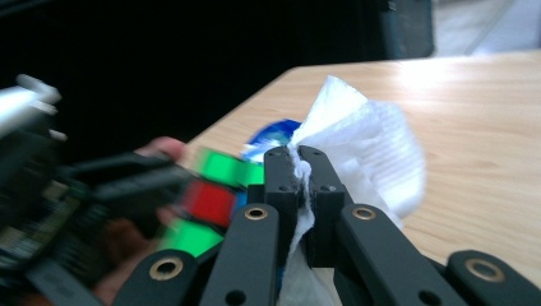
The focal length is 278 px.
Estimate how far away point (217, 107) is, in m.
1.165
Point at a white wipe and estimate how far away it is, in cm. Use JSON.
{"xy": [367, 153], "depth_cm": 13.4}
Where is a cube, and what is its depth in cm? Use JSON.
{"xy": [213, 201], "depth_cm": 11.4}
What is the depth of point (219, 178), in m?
0.122
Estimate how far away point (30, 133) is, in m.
0.124
